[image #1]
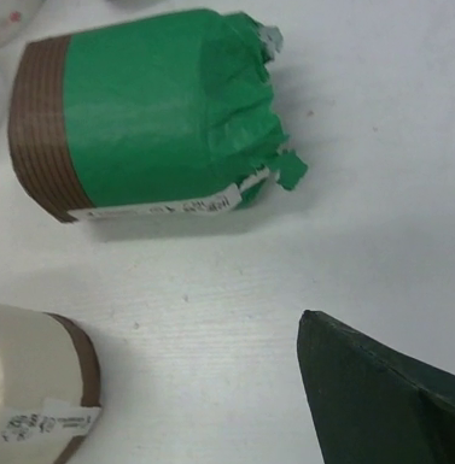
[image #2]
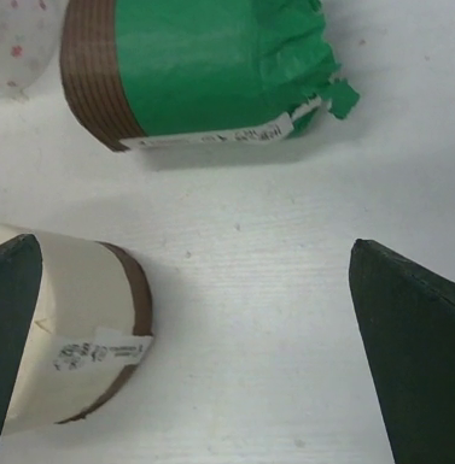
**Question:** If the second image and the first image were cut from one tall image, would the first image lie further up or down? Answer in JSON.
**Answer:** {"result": "up"}

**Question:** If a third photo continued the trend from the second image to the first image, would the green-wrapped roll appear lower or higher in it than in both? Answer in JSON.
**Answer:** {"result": "lower"}

